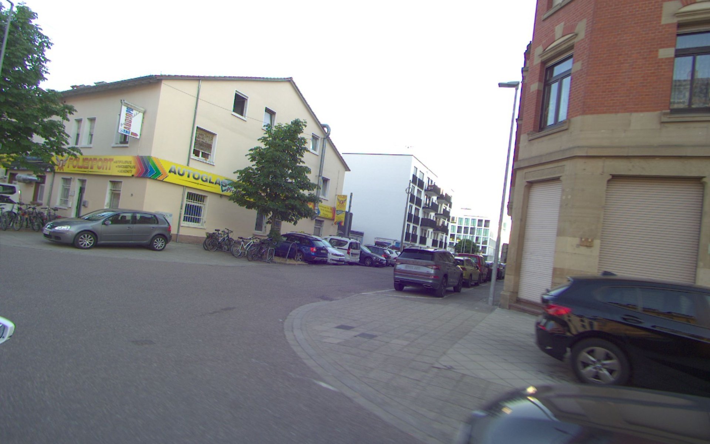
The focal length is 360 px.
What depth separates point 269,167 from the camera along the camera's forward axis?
17.9m

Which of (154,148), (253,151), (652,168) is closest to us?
(652,168)

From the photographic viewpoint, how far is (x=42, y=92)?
17.4m

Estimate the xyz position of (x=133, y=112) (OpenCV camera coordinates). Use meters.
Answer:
(-11.01, -5.68, 18.03)

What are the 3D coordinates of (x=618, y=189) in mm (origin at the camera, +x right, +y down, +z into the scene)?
(6617, -1033, 9238)

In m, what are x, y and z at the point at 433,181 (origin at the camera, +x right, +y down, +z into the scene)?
(13.99, -8.83, 66.24)

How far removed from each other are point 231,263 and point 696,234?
14.9 meters

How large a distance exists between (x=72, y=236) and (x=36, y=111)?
8.62 meters

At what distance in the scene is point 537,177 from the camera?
1082 cm

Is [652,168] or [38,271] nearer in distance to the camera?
[38,271]

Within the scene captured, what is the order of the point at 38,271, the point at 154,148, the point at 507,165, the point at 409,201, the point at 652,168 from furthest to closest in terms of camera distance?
the point at 409,201 > the point at 154,148 > the point at 507,165 > the point at 652,168 > the point at 38,271

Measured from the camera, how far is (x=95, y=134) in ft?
68.2

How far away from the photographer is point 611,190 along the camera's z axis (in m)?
9.31

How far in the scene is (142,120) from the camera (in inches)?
727

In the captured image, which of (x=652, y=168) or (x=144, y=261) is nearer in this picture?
(x=652, y=168)

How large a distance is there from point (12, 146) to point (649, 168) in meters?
23.4

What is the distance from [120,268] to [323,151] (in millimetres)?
21379

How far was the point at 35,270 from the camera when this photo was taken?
8.08m

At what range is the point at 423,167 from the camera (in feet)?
198

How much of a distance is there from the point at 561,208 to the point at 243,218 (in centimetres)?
1876

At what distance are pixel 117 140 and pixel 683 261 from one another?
79.5 feet

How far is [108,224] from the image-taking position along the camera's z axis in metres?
13.1

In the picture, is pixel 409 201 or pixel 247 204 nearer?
pixel 247 204
